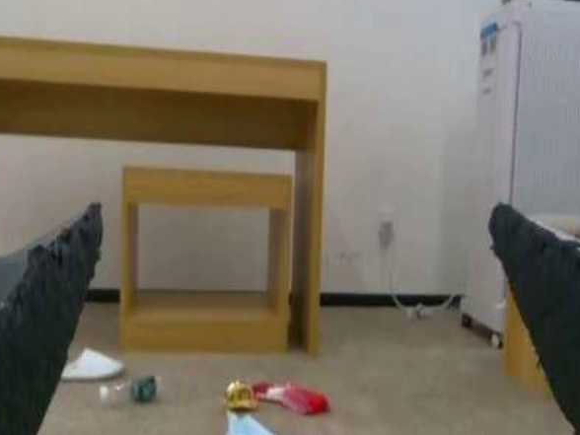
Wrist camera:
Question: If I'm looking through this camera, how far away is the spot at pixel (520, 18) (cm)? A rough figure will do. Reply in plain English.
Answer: The estimated depth of the spot at pixel (520, 18) from the camera is 181 cm.

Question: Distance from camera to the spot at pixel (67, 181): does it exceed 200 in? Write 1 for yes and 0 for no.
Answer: 0

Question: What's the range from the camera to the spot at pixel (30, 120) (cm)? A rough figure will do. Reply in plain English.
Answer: The camera sees the spot at pixel (30, 120) at a depth of 174 cm.

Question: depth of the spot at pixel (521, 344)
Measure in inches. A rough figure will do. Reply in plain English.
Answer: Seen from the camera, the spot at pixel (521, 344) lies at a depth of 63 in.

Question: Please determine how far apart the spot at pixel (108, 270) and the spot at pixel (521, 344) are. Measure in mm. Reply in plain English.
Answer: A straight line from the spot at pixel (108, 270) to the spot at pixel (521, 344) would be 1657 mm long.

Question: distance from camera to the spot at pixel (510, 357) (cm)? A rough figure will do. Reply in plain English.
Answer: Measured from the camera, the spot at pixel (510, 357) is 164 cm away.

